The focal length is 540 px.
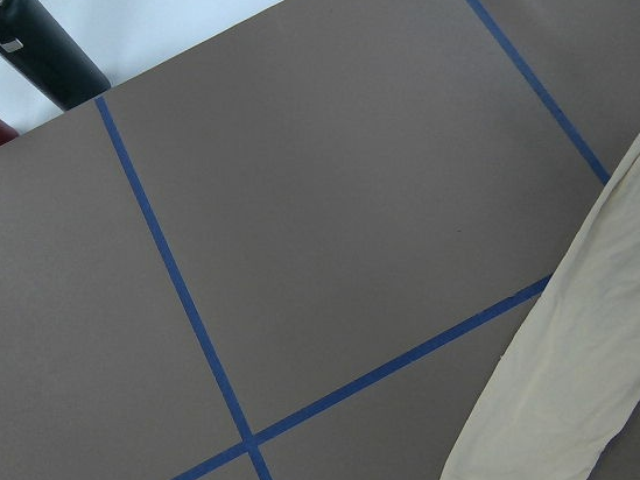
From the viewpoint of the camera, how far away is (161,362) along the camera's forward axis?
0.50m

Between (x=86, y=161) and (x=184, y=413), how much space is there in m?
0.28

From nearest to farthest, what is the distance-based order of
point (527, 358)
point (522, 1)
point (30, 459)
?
point (527, 358), point (30, 459), point (522, 1)

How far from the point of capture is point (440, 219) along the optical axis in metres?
0.51

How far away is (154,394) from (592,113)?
19.36 inches

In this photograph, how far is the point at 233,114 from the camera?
57.0 cm

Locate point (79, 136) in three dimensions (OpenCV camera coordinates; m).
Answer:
(-0.255, -0.110, 0.585)

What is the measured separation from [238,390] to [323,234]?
16.4cm

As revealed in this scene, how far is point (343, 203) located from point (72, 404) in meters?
0.32

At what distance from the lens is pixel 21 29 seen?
1.814 ft

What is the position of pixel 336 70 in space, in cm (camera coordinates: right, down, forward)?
(1.7, -17.7, 56.9)

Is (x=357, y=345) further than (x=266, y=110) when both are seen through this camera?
No

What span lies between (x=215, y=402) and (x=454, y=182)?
0.30 metres

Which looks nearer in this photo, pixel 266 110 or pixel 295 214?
pixel 295 214

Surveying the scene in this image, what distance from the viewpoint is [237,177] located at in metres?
0.55

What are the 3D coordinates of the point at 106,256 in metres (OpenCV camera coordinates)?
(-0.211, 0.017, 0.541)

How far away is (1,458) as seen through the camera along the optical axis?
19.54 inches

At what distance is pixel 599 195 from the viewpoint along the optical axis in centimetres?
49.6

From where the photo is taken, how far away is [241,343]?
499 millimetres

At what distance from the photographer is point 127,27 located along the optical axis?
0.72 metres

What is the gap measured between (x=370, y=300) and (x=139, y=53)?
451mm

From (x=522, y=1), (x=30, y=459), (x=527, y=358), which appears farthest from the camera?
(x=522, y=1)
